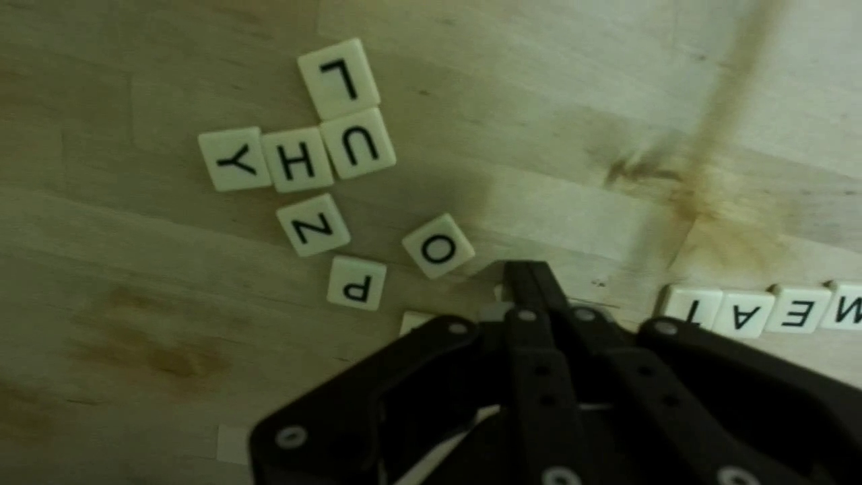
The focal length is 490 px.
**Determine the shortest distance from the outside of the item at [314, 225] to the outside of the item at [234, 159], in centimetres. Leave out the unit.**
0.9

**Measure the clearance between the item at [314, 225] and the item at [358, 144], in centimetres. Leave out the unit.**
0.9

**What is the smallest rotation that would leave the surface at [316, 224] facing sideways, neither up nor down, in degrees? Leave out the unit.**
89

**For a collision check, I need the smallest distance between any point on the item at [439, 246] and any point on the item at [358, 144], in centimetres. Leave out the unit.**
2.4

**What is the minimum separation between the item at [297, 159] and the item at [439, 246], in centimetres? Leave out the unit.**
3.0

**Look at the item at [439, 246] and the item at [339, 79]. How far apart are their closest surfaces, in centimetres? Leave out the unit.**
4.1

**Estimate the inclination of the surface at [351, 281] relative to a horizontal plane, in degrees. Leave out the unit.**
0

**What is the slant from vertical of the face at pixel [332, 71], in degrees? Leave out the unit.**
89

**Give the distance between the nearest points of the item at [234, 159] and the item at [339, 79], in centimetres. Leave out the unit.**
1.9

